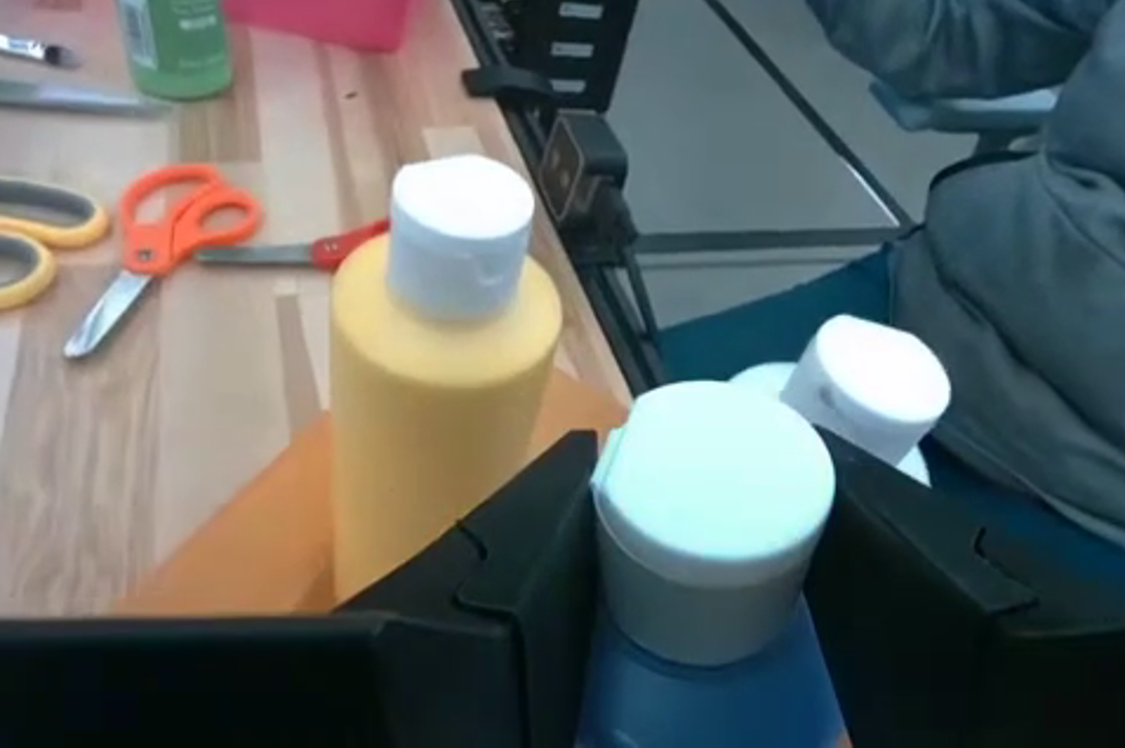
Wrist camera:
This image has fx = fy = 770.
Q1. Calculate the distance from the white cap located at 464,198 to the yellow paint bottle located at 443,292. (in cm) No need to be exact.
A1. 2 cm

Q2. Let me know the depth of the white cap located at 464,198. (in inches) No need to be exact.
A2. 6 in

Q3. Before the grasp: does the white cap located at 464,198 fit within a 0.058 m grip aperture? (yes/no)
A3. yes

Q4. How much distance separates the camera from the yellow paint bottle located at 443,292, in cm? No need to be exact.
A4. 15 cm

